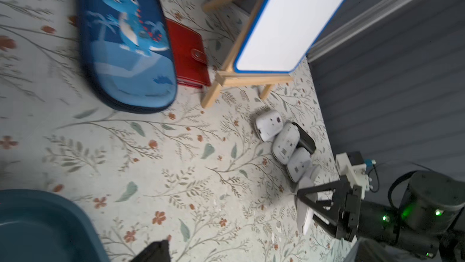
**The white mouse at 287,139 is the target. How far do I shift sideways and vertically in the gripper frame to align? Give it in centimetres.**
right by 6.8 centimetres; down by 14.0 centimetres

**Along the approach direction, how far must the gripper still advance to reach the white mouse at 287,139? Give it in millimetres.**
376 millimetres

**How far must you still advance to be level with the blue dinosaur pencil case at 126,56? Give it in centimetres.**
20.5 centimetres

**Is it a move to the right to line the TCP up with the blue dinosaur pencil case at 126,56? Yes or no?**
no

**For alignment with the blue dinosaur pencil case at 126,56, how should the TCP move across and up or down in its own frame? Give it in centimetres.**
left by 16.7 centimetres; up by 5.9 centimetres

